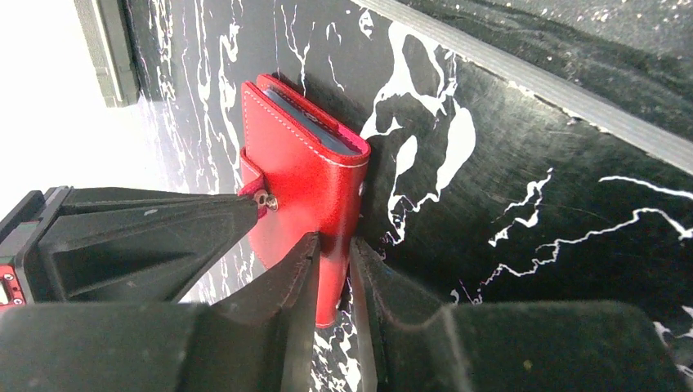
Tell me the distance from the viewpoint to the surface at (x=579, y=192). (in cm)
Answer: It's 7.6 centimetres away.
How distant is the surface at (x=132, y=286) from the surface at (x=579, y=192)? (in cm)
Answer: roughly 16.4 centimetres
depth of the surface at (x=577, y=105)
(in cm)
Answer: About 7.5 centimetres.
Depth estimate for the surface at (x=132, y=286), please. (in cm)
Answer: 15.1 centimetres from the camera.
distance from the surface at (x=543, y=210) to the surface at (x=309, y=164)? (in cm)
Answer: 7.6 centimetres or so.
Along the viewing direction, how far away is the surface at (x=543, y=210)? (in cm)
Answer: I'd say 8.3 centimetres.
what depth is the surface at (x=309, y=164) at
(in cm)
Answer: Approximately 12.8 centimetres.
Between the surface at (x=681, y=202) and the surface at (x=213, y=87), what's closest to the camera?
Answer: It looks like the surface at (x=681, y=202) is nearer.
